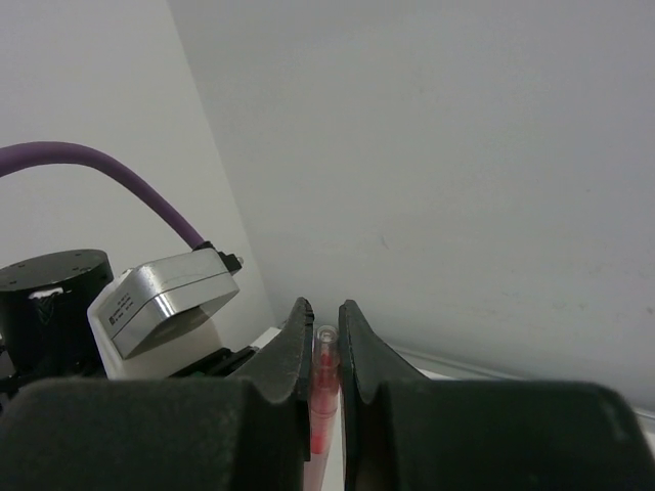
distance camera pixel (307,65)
Around 65.8 cm.

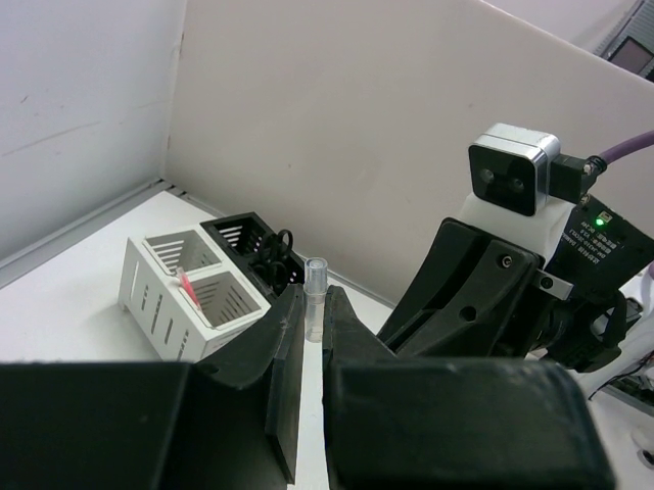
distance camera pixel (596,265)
Around 24.5 cm.

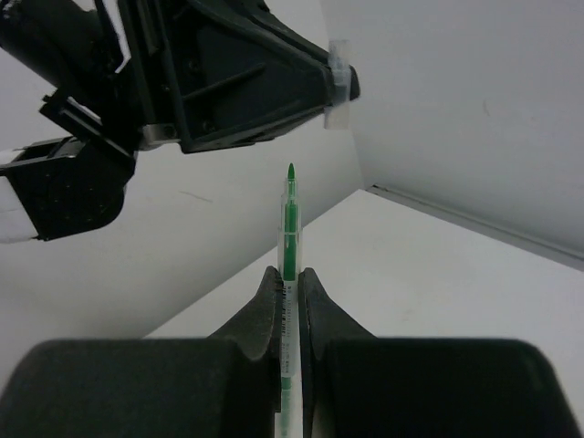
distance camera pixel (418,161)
Around 79.3 cm.

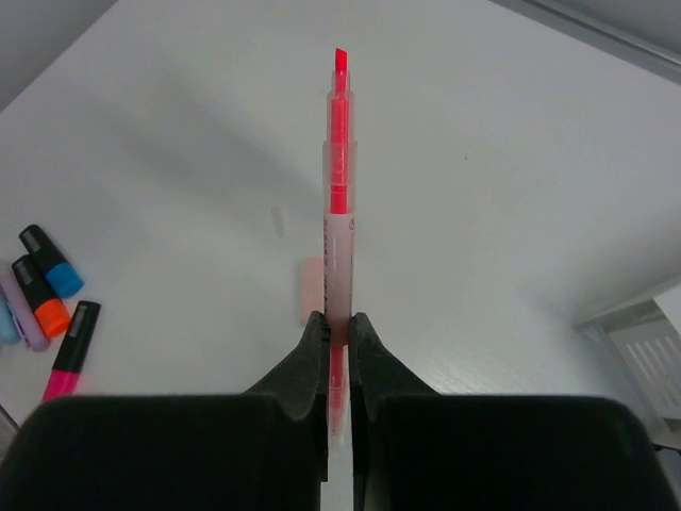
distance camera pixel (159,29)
Around 54.8 cm.

